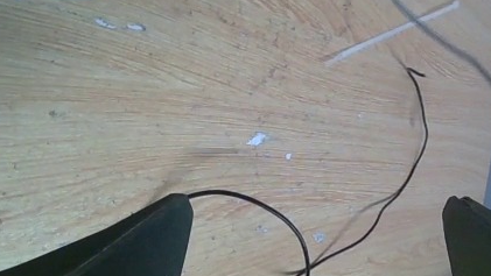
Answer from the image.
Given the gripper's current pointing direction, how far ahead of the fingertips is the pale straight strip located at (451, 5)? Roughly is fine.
0.36 m

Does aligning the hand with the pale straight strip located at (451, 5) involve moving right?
yes

